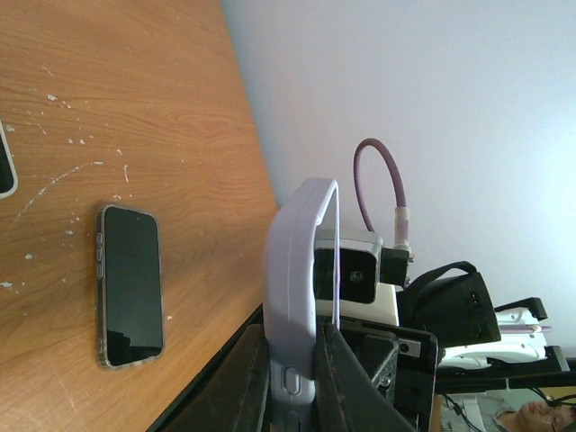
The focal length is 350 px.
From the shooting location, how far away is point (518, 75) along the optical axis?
64.3 centimetres

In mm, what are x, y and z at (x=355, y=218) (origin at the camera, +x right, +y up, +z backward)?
(154, -3, -776)

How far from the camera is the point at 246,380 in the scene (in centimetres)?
6.3

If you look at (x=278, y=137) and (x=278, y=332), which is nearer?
(x=278, y=332)

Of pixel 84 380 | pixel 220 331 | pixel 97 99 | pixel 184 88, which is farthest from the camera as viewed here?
pixel 184 88

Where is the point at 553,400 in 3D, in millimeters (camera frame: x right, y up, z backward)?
(504, -346, -656)

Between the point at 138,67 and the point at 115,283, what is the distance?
0.909ft

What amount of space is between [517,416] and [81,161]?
879mm

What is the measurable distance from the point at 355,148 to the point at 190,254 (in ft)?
1.479

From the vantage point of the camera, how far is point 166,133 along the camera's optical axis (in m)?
0.463

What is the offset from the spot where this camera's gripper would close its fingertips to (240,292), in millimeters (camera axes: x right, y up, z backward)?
(-71, -83, -458)

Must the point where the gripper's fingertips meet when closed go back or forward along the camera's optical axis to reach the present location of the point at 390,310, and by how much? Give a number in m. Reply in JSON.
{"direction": "forward", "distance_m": 0.153}

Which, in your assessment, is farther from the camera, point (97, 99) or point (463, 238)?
point (463, 238)

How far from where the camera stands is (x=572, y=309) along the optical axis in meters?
0.686

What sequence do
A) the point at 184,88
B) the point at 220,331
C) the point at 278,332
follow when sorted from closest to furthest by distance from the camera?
the point at 278,332
the point at 220,331
the point at 184,88

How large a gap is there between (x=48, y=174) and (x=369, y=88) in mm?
620

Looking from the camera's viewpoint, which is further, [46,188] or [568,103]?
[568,103]

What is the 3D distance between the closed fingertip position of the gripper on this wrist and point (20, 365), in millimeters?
247

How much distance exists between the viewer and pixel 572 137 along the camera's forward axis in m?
0.631

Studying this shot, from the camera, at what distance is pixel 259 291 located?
61.5 centimetres

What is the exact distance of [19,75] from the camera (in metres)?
0.289

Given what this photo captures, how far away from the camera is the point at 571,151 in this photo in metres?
0.636

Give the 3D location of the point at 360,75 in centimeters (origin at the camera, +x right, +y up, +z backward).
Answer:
(15.7, 29.6, -73.1)

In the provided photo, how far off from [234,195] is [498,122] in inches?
20.41

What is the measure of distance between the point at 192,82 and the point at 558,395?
86.4cm

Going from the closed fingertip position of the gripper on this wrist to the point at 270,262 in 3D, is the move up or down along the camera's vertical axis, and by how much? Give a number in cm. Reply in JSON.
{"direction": "up", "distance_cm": 2.4}

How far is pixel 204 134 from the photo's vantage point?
55.9cm
